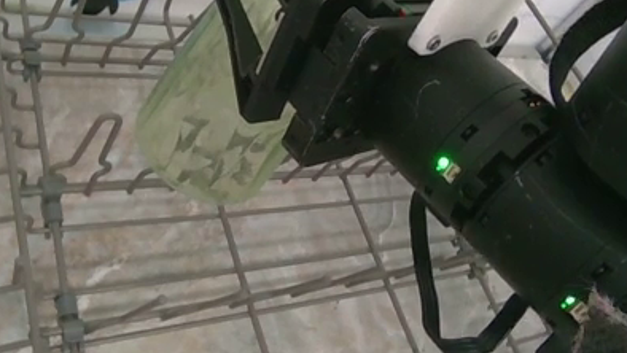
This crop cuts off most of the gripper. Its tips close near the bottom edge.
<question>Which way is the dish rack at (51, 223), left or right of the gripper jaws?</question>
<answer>left</answer>
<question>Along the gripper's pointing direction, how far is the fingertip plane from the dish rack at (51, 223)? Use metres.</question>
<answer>0.224m</answer>
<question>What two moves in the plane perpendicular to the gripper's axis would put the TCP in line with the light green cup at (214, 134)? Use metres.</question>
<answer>0.031m left / 0.075m down</answer>
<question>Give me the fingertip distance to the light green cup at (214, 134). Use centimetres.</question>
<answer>22.7cm</answer>
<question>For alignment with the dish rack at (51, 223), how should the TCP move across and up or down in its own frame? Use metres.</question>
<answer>0.129m left / 0.140m down</answer>
